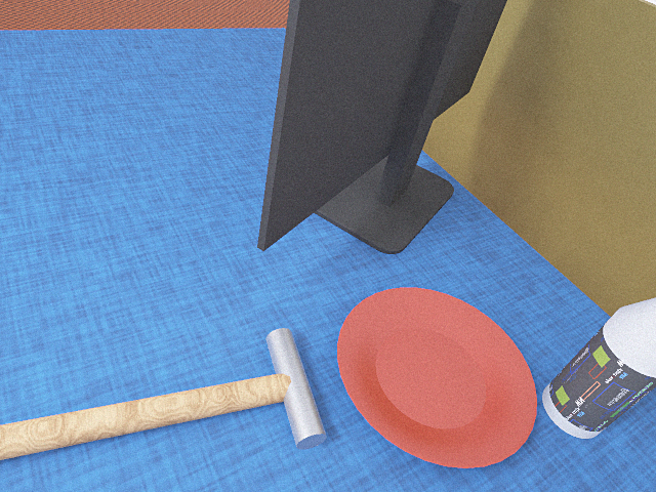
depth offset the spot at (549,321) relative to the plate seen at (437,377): 0.098 m
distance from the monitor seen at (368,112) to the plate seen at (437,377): 0.284 m
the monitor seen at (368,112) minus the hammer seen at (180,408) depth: 0.111 m
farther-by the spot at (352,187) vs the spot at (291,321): 0.185 m
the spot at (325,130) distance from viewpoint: 0.446 m
